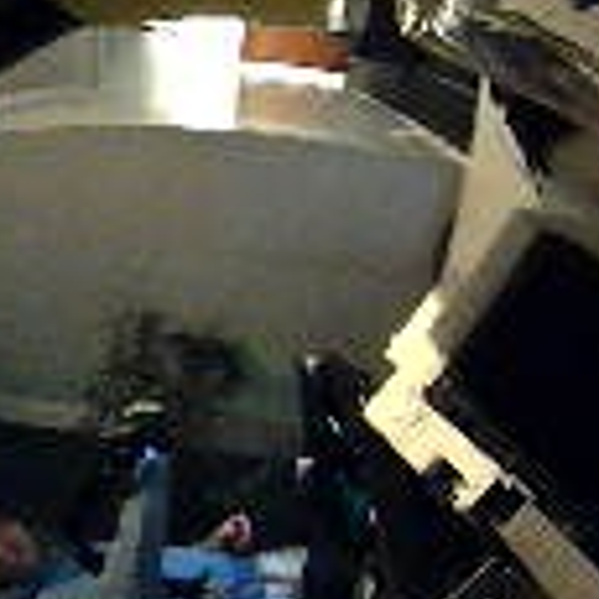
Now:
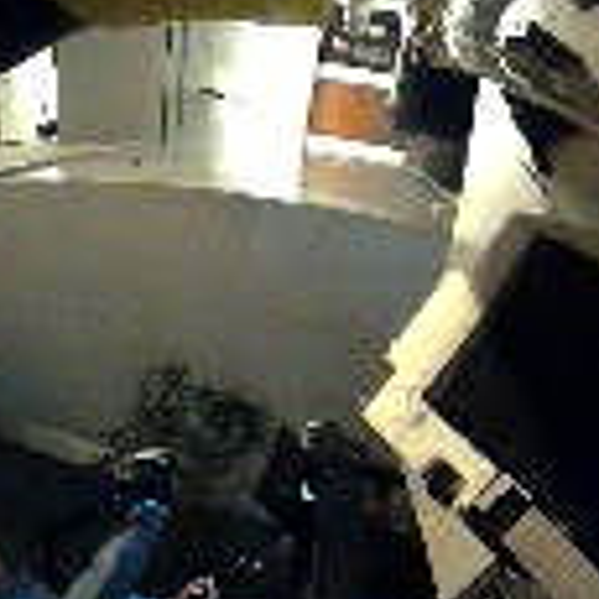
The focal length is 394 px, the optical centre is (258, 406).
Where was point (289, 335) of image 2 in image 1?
[262, 272]
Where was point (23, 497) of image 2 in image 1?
[3, 471]
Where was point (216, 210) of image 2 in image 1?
[174, 149]
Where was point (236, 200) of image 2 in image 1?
[200, 136]
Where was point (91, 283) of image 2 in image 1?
[46, 238]
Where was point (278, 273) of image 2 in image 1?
[248, 209]
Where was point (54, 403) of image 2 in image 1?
[19, 369]
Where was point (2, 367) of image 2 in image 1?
out of view
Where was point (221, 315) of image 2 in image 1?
[190, 256]
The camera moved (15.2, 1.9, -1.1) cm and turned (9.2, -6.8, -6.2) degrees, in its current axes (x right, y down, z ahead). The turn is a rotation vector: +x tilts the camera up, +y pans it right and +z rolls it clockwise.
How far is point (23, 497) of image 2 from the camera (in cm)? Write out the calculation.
Match in image 1: (3, 471)
Lens distortion: too large to triangulate
Depth: about 250.3 cm
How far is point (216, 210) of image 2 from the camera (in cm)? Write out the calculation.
Match in image 1: (174, 149)
Lens distortion: too large to triangulate
Depth: about 172.5 cm
